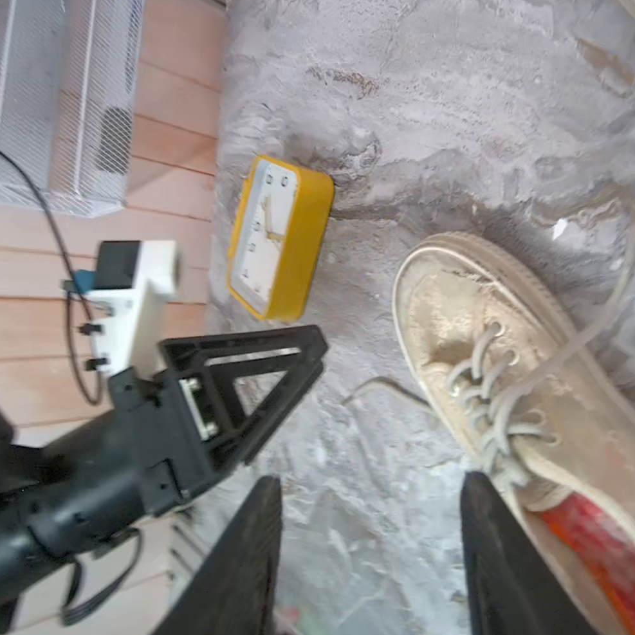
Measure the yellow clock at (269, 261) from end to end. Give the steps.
Physical size: about 15.1 cm
Edge pixels: (256, 316), (295, 165)
Size in the image = sqrt((295 - 256)^2 + (316 - 165)^2) = 156 px
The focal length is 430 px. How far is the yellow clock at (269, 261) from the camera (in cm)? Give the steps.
Depth = focal length * physical size / size in the image = 430 * 15.1 / 156 = 41.6 cm
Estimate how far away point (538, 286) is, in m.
0.260
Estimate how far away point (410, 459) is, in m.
0.339
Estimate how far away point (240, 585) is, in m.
0.066
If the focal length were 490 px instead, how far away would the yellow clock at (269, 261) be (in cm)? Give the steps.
Depth = focal length * physical size / size in the image = 490 * 15.1 / 156 = 47.4 cm
